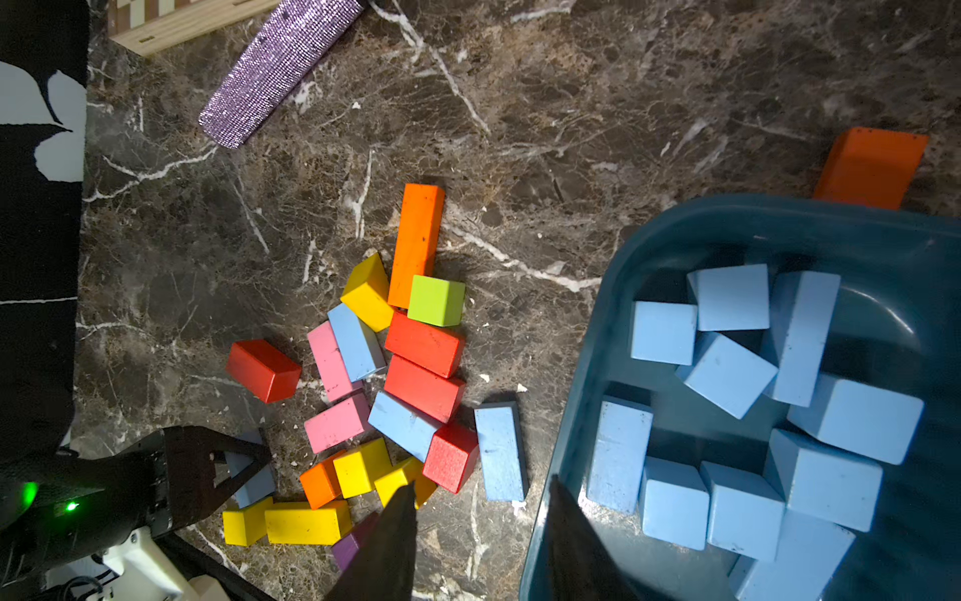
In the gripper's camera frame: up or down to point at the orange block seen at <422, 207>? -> Up
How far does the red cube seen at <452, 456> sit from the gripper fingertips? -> ~145 mm
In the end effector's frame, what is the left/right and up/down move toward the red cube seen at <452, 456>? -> Left: 18 mm, down: 100 mm
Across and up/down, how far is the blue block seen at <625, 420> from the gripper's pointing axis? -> Right: 89 mm, down: 59 mm
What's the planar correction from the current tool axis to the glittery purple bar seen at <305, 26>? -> Left: 138 mm, up: 156 mm
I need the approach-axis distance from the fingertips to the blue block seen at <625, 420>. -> ~92 mm
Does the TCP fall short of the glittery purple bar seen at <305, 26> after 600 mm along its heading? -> No
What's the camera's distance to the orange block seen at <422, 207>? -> ~254 mm
